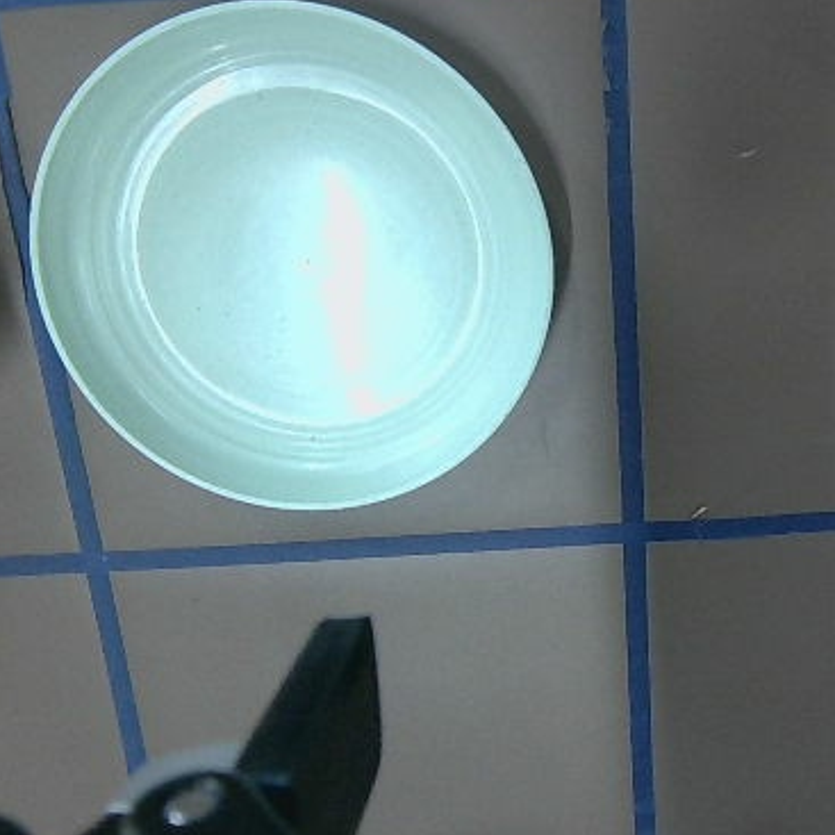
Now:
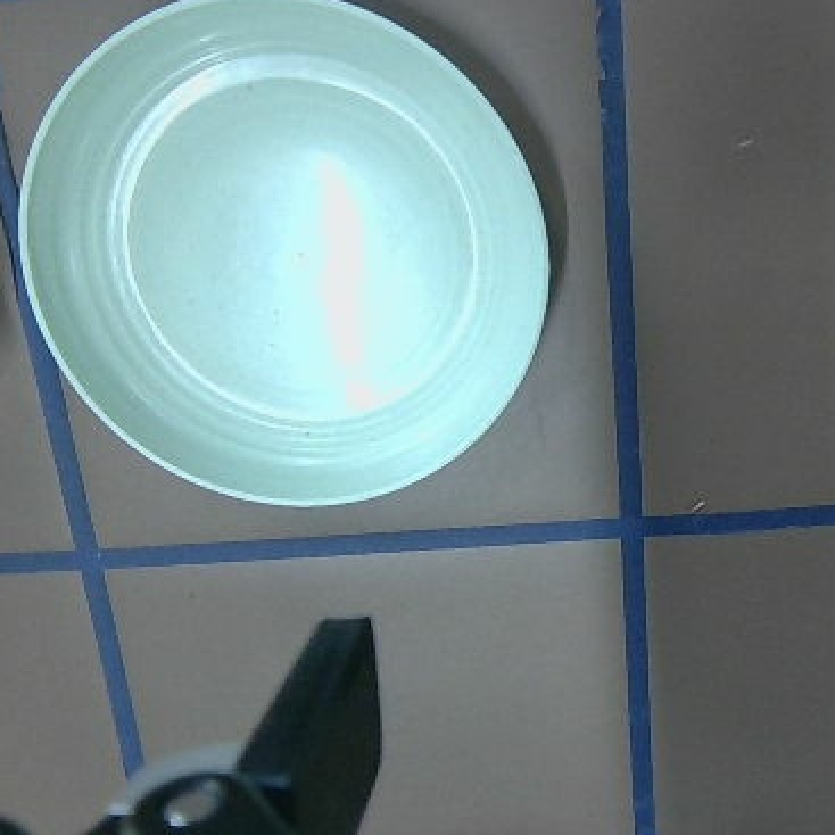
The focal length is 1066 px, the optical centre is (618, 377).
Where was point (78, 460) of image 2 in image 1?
[85, 464]
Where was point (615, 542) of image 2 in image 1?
[617, 547]
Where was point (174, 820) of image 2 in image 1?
on the gripper
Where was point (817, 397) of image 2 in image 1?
[818, 404]
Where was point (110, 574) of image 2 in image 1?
[115, 576]
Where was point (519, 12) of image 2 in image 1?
[525, 23]
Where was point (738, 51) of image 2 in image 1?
[740, 62]
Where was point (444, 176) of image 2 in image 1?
[450, 184]
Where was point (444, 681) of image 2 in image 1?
[447, 684]
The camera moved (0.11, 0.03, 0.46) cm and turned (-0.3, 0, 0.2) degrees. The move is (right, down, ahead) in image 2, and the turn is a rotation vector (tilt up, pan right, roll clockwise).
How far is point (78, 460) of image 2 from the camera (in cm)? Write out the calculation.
Match in image 1: (85, 464)
Lens distortion: small
Corrected for the turn = (85, 464) rotated by (0.3, 0, -0.2) degrees = (86, 460)
Shift in x = 86 - 78 = 8 px, too small to triangulate
Estimated depth ≈ 44.9 cm
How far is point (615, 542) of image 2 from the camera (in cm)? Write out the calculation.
Match in image 1: (617, 547)
Lens distortion: small
Corrected for the turn = (617, 547) rotated by (0.3, 0, -0.2) degrees = (618, 541)
Shift in x = 618 - 615 = 3 px, too small to triangulate
Estimated depth ≈ 46.9 cm
